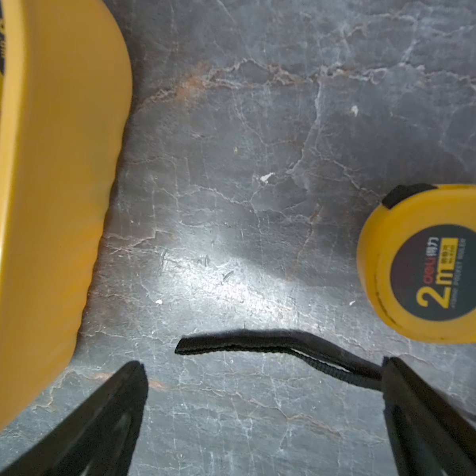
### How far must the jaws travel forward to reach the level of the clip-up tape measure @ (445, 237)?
0.9 inches

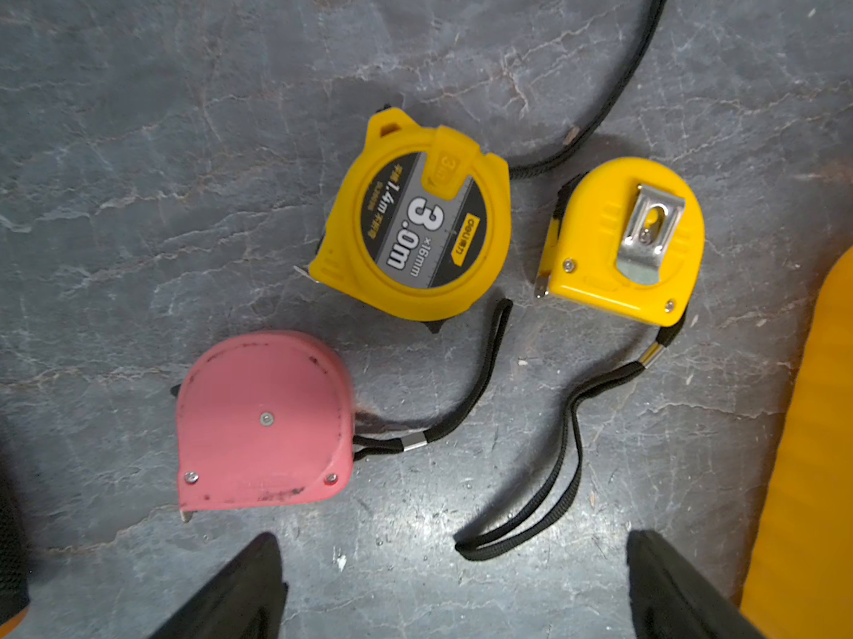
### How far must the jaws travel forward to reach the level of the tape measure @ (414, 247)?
2.6 inches

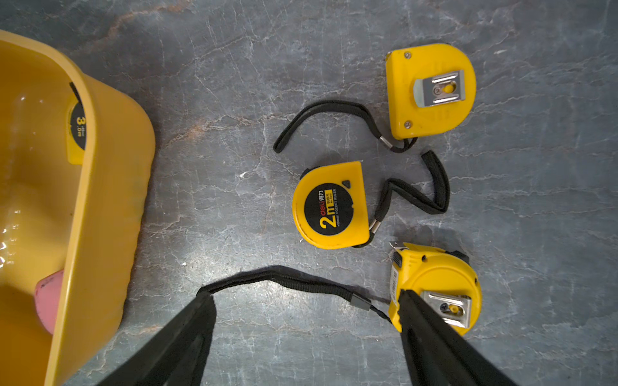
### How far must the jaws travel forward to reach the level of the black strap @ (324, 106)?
4.8 inches

